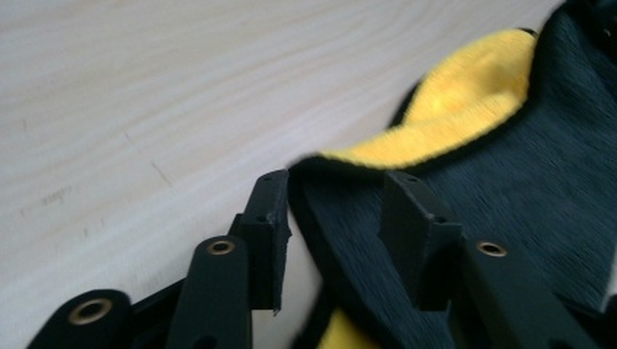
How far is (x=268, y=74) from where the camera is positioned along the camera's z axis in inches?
8.96

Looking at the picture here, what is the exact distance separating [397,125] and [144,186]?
0.516 feet

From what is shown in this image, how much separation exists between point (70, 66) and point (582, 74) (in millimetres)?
347

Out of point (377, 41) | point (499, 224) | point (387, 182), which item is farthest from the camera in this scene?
point (377, 41)

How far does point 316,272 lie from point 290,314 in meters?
0.02

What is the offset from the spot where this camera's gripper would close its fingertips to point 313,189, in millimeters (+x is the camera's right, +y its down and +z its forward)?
(-7, 0, 49)

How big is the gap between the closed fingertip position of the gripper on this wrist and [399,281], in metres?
0.06

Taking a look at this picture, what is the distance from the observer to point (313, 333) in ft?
0.44

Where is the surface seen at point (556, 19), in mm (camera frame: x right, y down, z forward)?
(177, -111, 224)

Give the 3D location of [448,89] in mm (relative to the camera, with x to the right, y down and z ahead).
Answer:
(108, -66, 243)

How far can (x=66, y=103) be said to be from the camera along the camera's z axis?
0.18 meters

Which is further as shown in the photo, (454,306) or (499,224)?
(499,224)

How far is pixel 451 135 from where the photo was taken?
0.665 ft

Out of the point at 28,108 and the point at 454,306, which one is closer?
the point at 454,306

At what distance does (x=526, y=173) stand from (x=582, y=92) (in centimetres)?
8.5

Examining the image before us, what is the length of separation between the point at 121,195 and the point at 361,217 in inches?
4.76

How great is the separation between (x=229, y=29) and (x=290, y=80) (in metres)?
0.07

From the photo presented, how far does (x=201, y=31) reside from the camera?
245 mm

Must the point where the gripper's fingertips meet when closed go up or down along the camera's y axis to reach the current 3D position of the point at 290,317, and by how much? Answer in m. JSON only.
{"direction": "down", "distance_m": 0.055}

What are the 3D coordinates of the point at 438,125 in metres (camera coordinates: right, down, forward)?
(0.085, -0.032, 0.205)

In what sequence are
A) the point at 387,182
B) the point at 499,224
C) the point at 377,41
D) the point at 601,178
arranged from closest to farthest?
the point at 387,182, the point at 499,224, the point at 601,178, the point at 377,41

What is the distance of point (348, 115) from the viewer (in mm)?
216

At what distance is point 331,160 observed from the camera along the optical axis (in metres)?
0.16

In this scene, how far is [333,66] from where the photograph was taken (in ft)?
0.81

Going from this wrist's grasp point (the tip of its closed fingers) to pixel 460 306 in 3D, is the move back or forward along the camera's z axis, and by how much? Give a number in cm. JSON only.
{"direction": "back", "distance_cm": 4.6}

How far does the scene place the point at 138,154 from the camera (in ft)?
0.56
